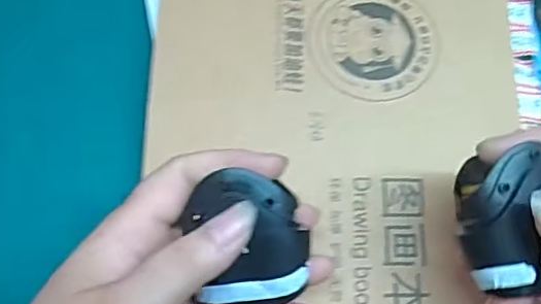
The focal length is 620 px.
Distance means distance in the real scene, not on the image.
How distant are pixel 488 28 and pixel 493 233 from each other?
6.40 inches

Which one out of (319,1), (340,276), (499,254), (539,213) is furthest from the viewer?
(319,1)

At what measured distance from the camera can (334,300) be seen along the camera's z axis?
31.9 centimetres

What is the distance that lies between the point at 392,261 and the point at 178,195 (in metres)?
0.125

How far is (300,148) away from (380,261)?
74 millimetres

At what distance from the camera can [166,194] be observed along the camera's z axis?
0.262m

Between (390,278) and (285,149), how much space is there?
88 mm

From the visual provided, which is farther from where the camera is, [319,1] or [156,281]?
[319,1]

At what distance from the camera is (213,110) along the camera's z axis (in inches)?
13.57

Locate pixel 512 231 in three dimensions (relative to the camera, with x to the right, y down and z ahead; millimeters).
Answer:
(96, 31, 240)

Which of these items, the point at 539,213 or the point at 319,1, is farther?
the point at 319,1

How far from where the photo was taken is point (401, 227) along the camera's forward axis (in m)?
0.329

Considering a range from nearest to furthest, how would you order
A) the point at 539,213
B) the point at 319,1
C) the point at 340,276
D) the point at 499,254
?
the point at 539,213, the point at 499,254, the point at 340,276, the point at 319,1

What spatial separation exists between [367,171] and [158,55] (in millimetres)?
133

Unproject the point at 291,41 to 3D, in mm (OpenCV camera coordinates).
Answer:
(12, -63, 357)

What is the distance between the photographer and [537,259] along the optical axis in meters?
0.238

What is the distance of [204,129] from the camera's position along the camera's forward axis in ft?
1.117

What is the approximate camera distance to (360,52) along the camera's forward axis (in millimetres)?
356

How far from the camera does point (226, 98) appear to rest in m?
0.348

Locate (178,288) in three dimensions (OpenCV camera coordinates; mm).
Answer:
(-33, 50, 231)

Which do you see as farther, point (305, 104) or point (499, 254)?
point (305, 104)

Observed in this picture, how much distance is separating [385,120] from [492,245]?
0.119 m

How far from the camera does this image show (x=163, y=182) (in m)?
0.262
